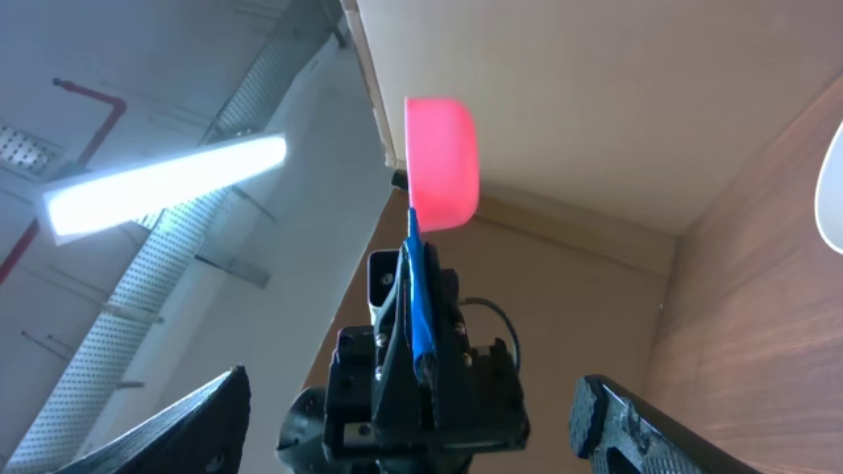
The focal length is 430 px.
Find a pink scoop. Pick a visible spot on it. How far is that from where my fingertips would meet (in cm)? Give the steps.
Where the fingertips would meet: pixel (416, 393), depth: about 9.5 cm
Pink scoop: pixel (443, 165), depth: about 20.4 cm
Forward = object depth - fingertip depth = 20.4 - 9.5 = 10.9 cm
Right of the fingertips: about 1.3 cm
Down from the fingertips: about -6.9 cm
Total distance = sqrt(forward^2 + right^2 + down^2) = sqrt(10.9^2 + 1.3^2 + (-6.9)^2) = 13.0 cm
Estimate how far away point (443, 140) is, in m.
0.20
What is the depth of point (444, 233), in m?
1.12
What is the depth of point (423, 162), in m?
0.20
